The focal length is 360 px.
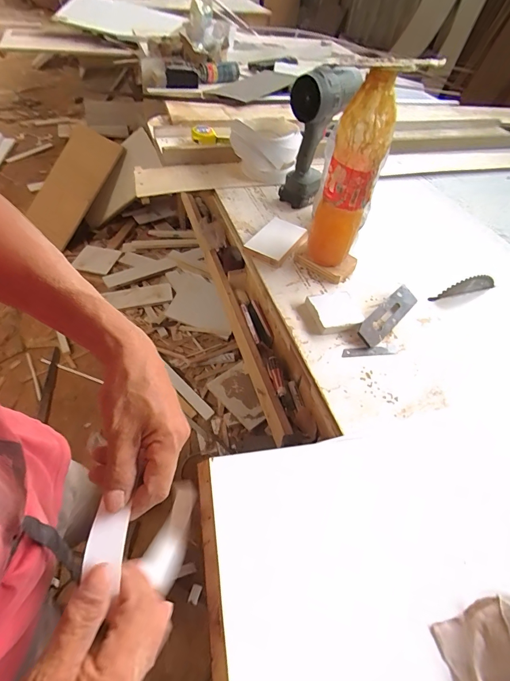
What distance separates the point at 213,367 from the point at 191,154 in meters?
0.784

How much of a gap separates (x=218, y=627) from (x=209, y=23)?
1.924 meters

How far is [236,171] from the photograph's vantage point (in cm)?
92.8

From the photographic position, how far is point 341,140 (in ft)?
1.758

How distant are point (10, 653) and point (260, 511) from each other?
299 mm

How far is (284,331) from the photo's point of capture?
60.3 cm

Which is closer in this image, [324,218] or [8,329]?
[324,218]

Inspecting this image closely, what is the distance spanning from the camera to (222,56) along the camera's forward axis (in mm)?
1365

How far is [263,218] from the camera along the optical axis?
0.809 m

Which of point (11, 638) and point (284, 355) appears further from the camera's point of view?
point (284, 355)

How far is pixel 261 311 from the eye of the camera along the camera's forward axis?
2.887 feet

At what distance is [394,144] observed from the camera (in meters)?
1.130

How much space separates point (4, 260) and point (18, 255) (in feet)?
0.042

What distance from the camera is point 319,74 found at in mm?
644

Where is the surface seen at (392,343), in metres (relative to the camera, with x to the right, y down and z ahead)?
(0.228, 0.004, 0.590)

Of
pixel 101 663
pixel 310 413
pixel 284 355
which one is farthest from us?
pixel 284 355

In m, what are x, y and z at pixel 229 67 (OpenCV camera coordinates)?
(-0.099, -1.057, 1.387)

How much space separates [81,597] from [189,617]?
3.059 feet

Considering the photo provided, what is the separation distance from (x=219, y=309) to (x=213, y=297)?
3.04 inches

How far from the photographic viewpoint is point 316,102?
0.676m

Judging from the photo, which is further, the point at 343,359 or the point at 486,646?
the point at 343,359

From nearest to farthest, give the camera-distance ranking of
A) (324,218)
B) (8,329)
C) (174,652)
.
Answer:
(324,218), (174,652), (8,329)

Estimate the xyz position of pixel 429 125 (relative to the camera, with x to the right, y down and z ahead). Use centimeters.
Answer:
(60.4, -74.3, 123.6)
